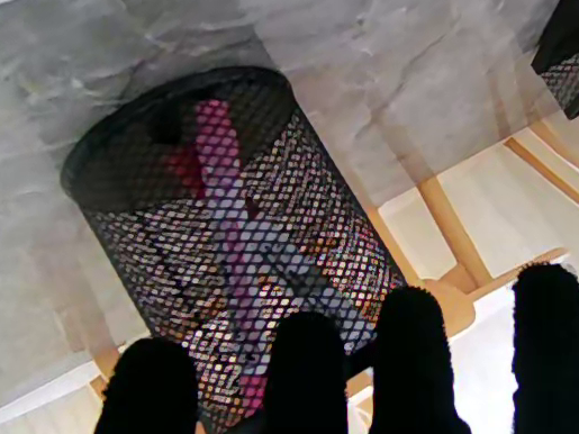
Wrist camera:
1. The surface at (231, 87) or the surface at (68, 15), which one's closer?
the surface at (68, 15)
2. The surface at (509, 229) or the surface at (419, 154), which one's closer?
the surface at (419, 154)
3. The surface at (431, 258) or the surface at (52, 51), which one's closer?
the surface at (52, 51)
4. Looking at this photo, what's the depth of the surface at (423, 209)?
48.9 centimeters
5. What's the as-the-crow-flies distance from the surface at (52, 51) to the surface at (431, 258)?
36.0 centimeters
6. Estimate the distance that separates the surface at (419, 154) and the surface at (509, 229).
12.0 centimeters
